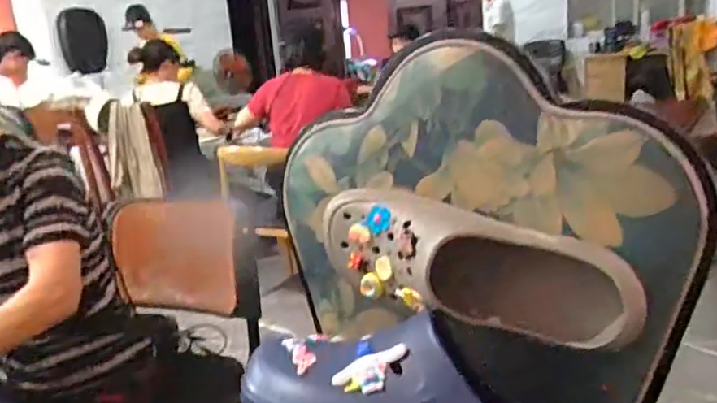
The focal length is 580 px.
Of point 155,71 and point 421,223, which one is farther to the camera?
point 155,71

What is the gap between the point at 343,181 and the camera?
63.2 centimetres

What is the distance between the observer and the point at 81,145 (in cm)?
251.3

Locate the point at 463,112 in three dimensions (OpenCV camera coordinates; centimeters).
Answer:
(9.8, -8.3, 54.5)

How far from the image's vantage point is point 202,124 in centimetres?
260.3

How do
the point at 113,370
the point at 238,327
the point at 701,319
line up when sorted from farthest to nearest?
the point at 701,319 > the point at 238,327 > the point at 113,370

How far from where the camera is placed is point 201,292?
2.579 m

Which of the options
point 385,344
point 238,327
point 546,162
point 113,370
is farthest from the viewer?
point 238,327

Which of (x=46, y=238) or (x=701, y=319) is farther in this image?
(x=701, y=319)

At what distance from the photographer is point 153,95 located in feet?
8.337

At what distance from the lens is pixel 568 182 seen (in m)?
0.501

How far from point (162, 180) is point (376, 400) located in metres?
2.182

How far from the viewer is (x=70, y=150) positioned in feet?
8.643

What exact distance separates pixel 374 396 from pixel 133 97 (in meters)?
2.411

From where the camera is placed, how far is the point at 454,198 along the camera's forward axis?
1.857 ft

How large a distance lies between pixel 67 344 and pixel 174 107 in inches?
66.11

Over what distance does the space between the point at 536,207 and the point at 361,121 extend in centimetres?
20.1

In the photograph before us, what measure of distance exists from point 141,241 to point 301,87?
97.0 centimetres

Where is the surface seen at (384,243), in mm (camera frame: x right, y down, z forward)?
(24, 39, 539)

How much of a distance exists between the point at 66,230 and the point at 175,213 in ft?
5.110

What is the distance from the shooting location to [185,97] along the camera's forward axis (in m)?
2.555

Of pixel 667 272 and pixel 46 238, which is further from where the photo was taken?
pixel 46 238

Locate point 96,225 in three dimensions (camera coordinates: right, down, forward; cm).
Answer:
(-48.6, 4.4, 108.3)
